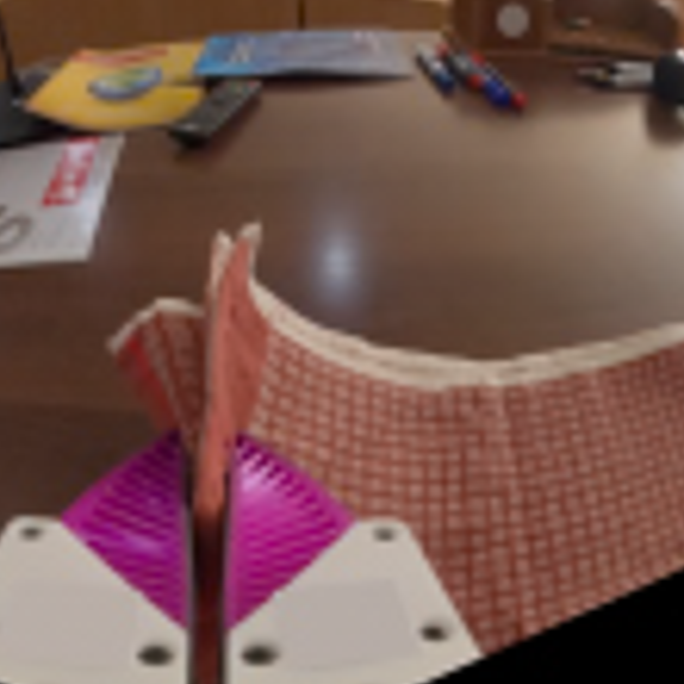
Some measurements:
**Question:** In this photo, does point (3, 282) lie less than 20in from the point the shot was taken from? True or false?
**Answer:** true

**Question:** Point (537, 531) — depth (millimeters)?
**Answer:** Roughly 244mm from the viewpoint.

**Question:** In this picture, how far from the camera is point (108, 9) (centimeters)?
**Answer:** Somewhere near 195cm.

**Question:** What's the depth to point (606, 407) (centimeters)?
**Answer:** I'd say 29cm.

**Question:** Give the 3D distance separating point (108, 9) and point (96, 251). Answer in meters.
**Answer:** Around 2.26m.

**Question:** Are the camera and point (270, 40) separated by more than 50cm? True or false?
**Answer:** true

